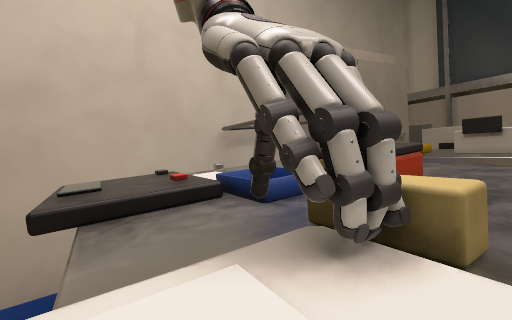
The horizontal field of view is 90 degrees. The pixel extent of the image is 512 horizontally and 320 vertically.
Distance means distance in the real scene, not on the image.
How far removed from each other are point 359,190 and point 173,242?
225 millimetres

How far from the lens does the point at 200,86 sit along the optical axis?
2016mm

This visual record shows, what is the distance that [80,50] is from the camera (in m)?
1.60

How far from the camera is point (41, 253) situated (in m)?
1.52

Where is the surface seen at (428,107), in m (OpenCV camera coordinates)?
(2.286, -0.696, 3.384)

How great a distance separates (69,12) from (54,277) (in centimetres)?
162.5

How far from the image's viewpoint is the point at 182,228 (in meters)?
0.34

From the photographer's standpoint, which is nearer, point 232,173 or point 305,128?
point 232,173

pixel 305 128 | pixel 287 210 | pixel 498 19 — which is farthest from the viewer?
pixel 498 19

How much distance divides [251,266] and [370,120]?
0.11m

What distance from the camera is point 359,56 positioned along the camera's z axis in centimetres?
210.1

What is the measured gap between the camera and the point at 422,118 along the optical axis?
11.355 feet

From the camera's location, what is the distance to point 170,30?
1890mm

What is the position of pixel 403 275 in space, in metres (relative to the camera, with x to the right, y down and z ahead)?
(0.074, 0.058, 0.129)

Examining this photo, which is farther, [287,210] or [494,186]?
[494,186]

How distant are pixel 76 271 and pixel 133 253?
0.162ft

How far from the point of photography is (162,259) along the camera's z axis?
0.25m

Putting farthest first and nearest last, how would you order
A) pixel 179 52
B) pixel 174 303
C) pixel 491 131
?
pixel 179 52 → pixel 491 131 → pixel 174 303

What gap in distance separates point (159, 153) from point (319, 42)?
1.83m

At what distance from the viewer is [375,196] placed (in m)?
0.15

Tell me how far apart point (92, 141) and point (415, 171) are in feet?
5.88

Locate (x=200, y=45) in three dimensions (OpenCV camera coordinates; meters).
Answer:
(-0.437, -0.902, 2.011)

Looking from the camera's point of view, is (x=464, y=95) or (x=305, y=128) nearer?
(x=305, y=128)
